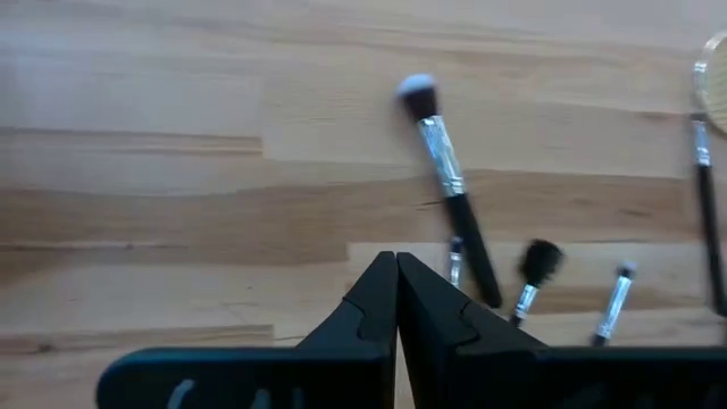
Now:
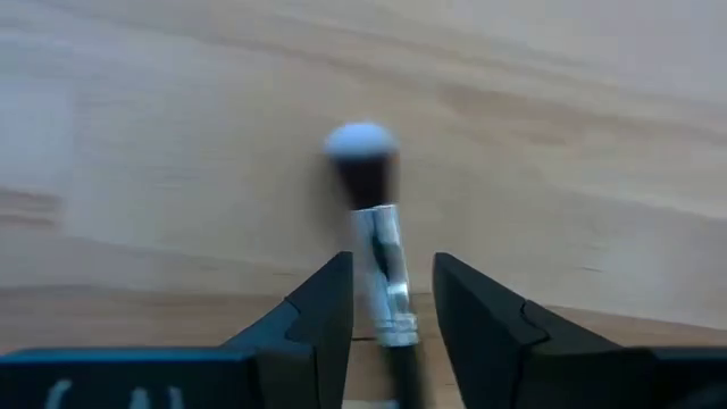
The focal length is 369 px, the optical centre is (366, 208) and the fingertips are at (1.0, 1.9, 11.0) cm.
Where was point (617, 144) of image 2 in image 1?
[549, 72]
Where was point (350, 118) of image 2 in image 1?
[409, 73]
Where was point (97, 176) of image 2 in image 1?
[273, 122]
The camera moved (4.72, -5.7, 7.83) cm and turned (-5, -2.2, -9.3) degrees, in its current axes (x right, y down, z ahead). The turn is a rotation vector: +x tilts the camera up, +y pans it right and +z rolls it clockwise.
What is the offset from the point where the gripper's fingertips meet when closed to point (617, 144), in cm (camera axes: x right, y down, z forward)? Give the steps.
Match in image 1: (549, 72)
Lens distortion: small
With the camera's turn undone = (549, 72) rotated by (5, 2.2, 9.3) degrees = (597, 66)
Disparity in y = 66 − 144 = -78 px
Pixels from centre = 66 − 208 = -142 px
Depth = (focal length × move down − pixels from centre × move ahead) ÷ disparity = (369 × (-5.7) − (-142) × 7.83) ÷ (-78) = (-2103.3 − (-1111.86)) ÷ (-78) = -991.44 ÷ (-78) = 12.7 cm
Right of the camera ≈ 8.8 cm
Down from the camera ≈ -2.2 cm
Offset = (right, down, depth) − fingertips = (8.8, -2.2, 12.7) − (1.0, 1.9, 11.0) = (7.8, -4.1, 1.7) cm
Is that point where the fingertips would close? no
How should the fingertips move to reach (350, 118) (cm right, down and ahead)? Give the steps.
Match in image 1: (409, 73)
Lens distortion: small
With the camera's turn undone = (409, 73) rotated by (5, 2.2, 9.3) degrees = (450, 45)
Disparity in x = 450 − 350 = 100 px
Pixels from centre = 450 − 366 = 84 px
Depth = (focal length × move right − pixels from centre × move ahead) ÷ disparity = (369 × 4.72 − 84 × 7.83) ÷ 100 = (1741.68 − 657.72) ÷ 100 = 1083.96 ÷ 100 = 10.8 cm
Right of the camera = (x − centre x) × depth ÷ focal length = (350 − 366) × 10.8 ÷ 369 = -0.5 cm
Down from the camera = (y − centre y) × depth ÷ focal length = (118 − 208) × 10.8 ÷ 369 = -2.6 cm
Offset = (right, down, depth) − fingertips = (-0.5, -2.6, 10.8) − (1.0, 1.9, 11.0) = (-1.5, -4.5, -0.2) cm
Is that point where the fingertips would close? no
